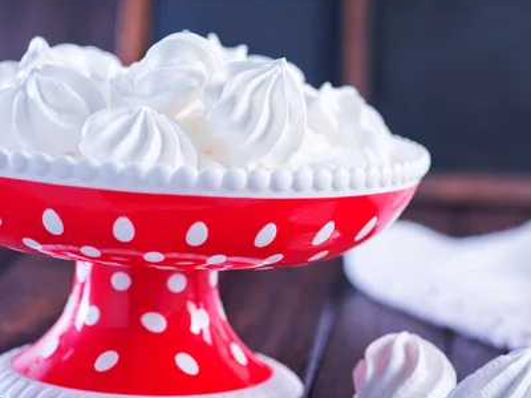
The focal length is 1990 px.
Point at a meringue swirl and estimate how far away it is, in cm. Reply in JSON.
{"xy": [137, 138], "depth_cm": 71.5}
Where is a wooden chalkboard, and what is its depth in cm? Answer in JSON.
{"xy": [485, 45], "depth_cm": 126.8}
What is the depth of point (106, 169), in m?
0.708
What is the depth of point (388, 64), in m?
1.263
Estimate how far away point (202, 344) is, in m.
0.781
